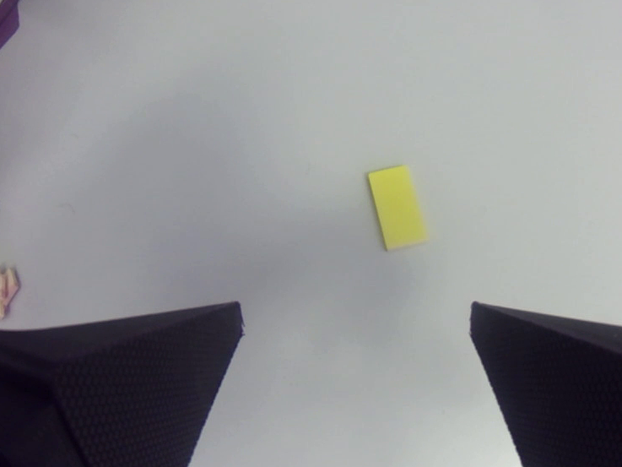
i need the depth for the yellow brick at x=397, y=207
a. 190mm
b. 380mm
a.
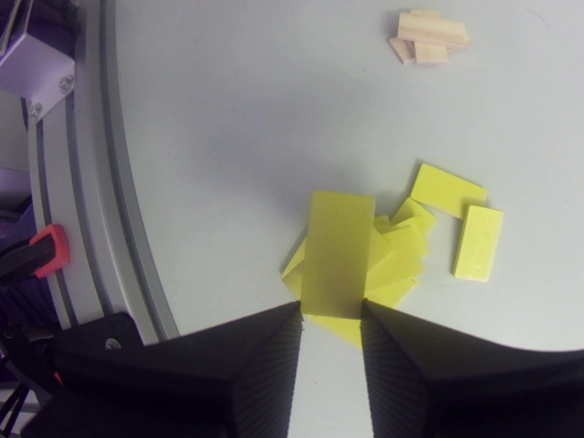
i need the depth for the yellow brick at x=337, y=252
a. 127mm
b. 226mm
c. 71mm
a.
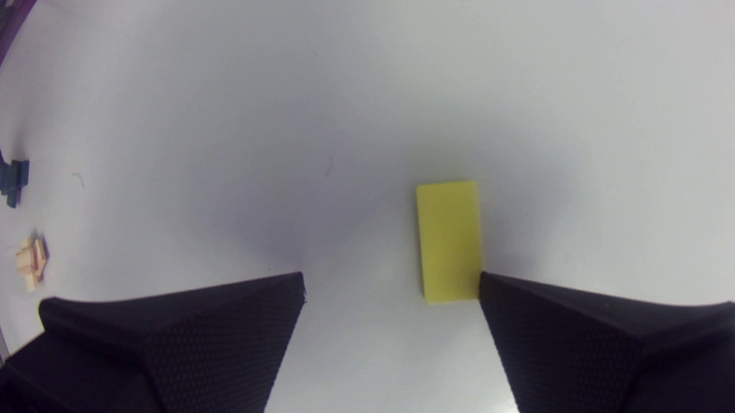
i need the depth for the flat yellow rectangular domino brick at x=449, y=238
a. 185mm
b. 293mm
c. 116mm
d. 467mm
c.
